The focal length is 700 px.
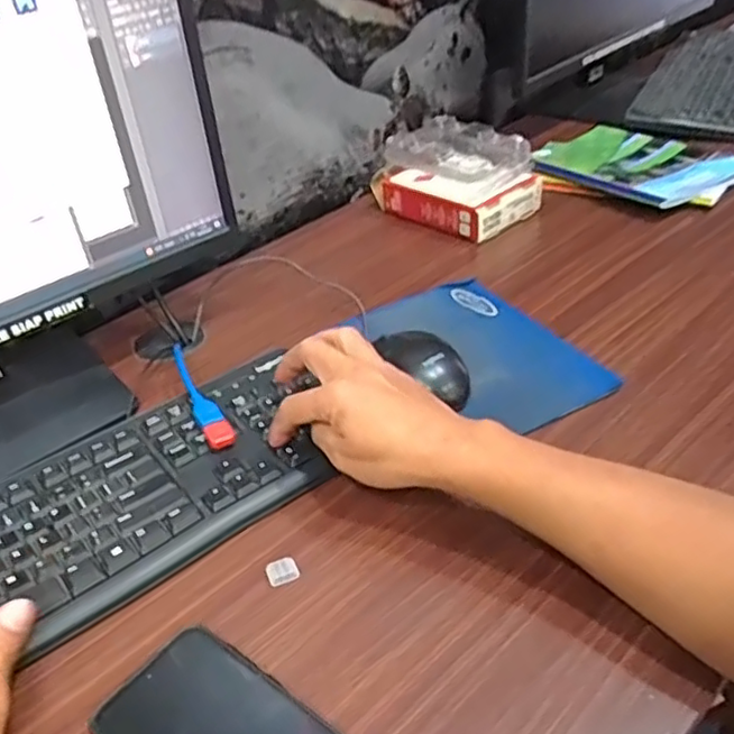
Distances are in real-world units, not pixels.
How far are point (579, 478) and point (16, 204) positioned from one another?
43.2 cm

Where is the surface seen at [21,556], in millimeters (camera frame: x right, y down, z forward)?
(-222, 121, 421)

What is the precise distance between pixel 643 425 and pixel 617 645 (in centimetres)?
19.3

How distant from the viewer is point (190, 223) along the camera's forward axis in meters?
0.612

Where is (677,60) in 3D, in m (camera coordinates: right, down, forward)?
(0.433, -0.426, 1.076)

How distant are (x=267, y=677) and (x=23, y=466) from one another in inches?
10.41

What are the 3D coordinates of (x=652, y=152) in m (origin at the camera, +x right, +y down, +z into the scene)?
(0.335, -0.250, 0.889)

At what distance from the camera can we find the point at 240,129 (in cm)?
77.2

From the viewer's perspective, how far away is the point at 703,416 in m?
0.508

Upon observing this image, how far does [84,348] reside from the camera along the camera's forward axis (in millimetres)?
654

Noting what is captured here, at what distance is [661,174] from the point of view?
0.827 m

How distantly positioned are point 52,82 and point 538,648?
49.0 cm

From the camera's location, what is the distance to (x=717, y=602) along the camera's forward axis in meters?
0.336

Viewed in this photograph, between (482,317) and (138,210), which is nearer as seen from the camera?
(138,210)

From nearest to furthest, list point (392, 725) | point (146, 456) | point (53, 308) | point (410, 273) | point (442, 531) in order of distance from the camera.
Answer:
1. point (392, 725)
2. point (442, 531)
3. point (146, 456)
4. point (53, 308)
5. point (410, 273)

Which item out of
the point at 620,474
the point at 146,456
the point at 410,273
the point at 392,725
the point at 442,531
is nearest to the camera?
the point at 392,725

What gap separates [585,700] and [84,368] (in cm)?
48.8

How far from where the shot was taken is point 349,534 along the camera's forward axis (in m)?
0.448

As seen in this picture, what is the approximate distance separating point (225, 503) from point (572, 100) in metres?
0.883

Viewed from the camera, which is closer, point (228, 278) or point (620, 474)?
point (620, 474)

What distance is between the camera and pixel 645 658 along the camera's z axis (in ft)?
1.193

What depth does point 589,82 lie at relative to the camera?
108.9cm

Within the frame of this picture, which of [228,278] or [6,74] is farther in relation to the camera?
[228,278]
